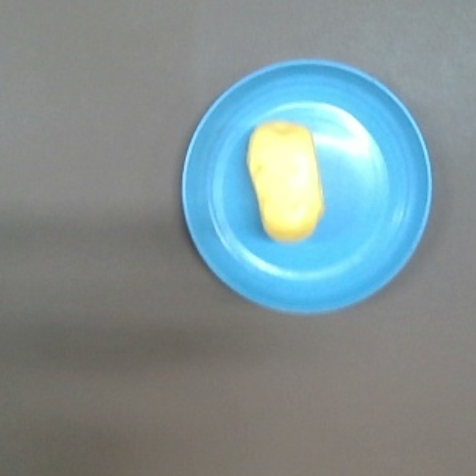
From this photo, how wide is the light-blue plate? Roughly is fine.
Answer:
197 millimetres
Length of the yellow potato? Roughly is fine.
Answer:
89 millimetres
